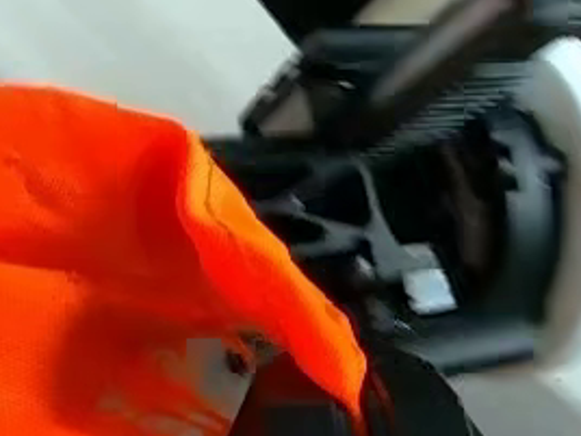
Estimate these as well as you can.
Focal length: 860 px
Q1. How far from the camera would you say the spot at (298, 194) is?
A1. 5.1 inches

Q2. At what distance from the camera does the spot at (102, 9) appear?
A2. 11.2 inches

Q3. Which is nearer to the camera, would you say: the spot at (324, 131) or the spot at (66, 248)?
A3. The spot at (66, 248)

